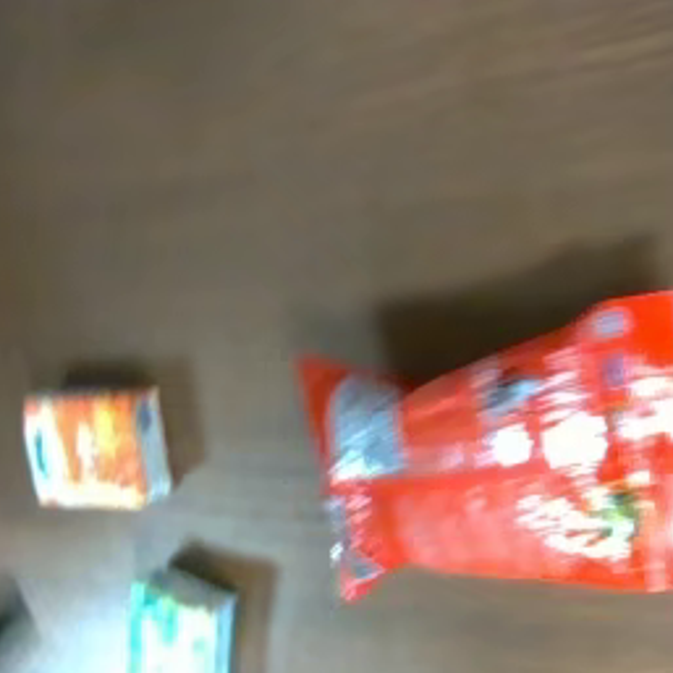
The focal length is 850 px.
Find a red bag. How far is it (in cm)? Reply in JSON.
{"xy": [522, 472], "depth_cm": 30.7}
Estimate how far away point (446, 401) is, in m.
0.32
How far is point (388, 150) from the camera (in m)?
0.35
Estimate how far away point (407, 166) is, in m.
0.35
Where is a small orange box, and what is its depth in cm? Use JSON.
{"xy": [95, 449], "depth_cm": 42.4}
